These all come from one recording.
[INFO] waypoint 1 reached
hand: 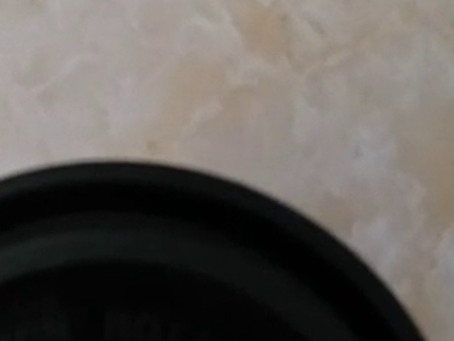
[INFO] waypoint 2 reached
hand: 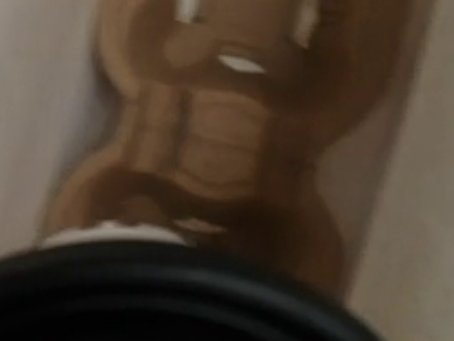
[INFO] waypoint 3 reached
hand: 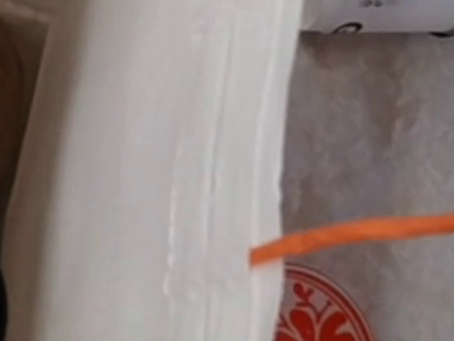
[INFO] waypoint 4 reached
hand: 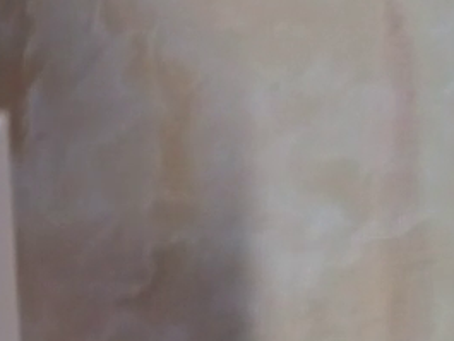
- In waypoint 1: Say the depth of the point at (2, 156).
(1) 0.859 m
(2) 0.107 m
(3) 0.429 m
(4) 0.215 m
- (4)
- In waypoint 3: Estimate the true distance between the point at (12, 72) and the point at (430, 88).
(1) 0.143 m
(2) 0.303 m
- (2)
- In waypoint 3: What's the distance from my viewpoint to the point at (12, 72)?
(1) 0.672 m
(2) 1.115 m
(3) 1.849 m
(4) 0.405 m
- (4)
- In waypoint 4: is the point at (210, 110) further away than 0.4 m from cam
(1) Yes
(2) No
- (2)
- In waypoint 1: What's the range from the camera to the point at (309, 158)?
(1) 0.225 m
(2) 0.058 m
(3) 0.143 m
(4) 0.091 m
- (1)
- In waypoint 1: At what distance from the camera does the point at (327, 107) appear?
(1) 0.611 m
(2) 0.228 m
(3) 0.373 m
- (2)
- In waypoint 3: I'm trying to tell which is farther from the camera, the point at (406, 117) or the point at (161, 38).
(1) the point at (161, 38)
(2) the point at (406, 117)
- (2)
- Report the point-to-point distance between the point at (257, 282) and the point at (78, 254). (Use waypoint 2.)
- 0.020 m
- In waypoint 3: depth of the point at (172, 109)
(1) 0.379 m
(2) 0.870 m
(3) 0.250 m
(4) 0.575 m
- (3)
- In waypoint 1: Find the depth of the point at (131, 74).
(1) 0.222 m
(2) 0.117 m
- (1)
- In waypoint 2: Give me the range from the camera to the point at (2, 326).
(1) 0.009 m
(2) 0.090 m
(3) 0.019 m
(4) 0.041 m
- (2)
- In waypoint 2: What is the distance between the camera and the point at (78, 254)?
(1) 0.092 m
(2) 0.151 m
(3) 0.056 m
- (1)
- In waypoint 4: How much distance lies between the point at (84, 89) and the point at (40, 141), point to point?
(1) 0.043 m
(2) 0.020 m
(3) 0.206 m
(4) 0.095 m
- (2)
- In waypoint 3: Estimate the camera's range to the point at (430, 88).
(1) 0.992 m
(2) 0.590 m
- (2)
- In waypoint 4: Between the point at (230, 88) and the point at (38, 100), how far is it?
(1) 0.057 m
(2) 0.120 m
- (1)
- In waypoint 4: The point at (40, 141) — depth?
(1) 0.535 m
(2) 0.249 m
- (2)
